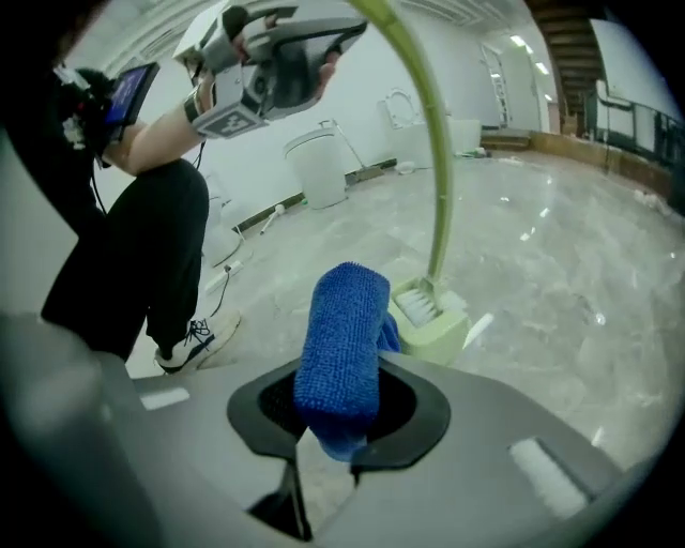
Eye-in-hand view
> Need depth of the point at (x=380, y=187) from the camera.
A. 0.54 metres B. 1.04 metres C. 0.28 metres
B
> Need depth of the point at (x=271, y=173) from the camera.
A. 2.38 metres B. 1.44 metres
B
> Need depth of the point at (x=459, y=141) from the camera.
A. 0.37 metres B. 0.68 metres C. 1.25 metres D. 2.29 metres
C
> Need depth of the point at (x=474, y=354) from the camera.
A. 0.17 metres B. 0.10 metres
A
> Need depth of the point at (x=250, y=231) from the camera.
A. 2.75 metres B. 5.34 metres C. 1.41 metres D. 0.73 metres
C
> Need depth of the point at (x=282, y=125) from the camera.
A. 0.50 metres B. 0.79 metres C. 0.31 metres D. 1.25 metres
D
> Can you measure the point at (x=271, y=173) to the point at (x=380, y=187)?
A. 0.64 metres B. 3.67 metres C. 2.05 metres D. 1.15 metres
D
